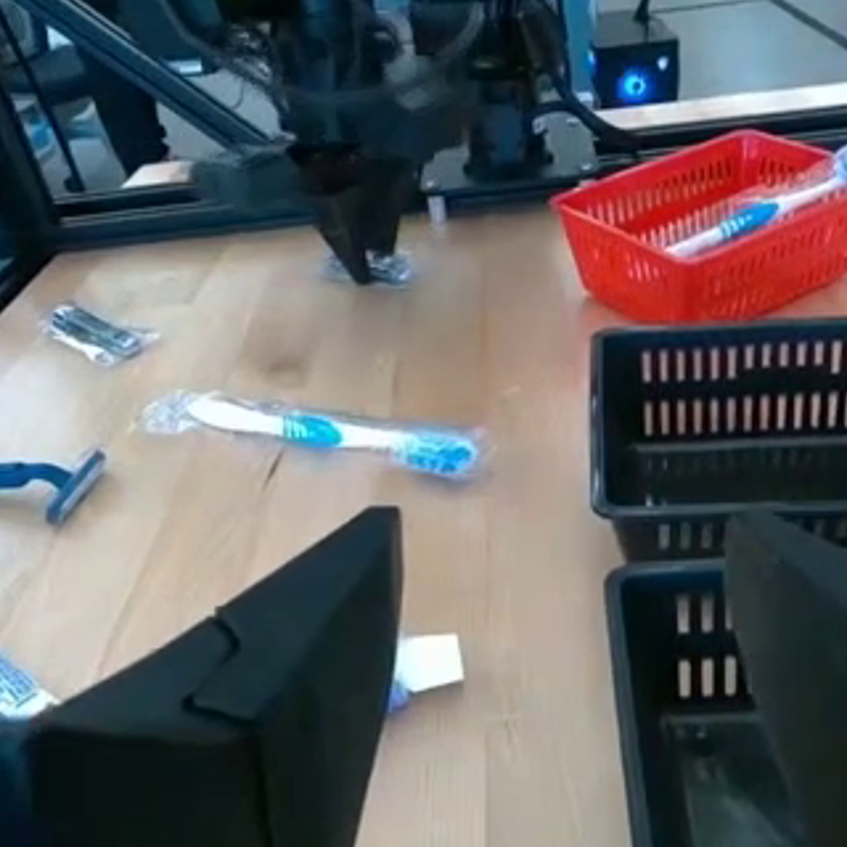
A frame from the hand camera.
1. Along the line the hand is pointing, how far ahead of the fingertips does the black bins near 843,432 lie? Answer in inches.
Roughly 9.4 inches.
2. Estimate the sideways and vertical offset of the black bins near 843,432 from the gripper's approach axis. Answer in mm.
Right by 136 millimetres, then down by 84 millimetres.
